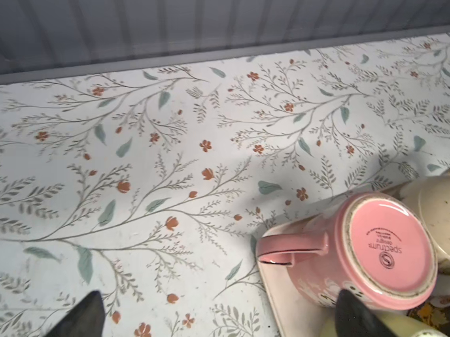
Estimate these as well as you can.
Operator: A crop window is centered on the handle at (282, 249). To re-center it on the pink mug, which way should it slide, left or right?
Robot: right
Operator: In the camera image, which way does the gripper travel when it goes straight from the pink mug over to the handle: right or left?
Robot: left
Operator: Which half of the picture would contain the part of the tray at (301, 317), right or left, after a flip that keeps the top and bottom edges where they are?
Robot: left
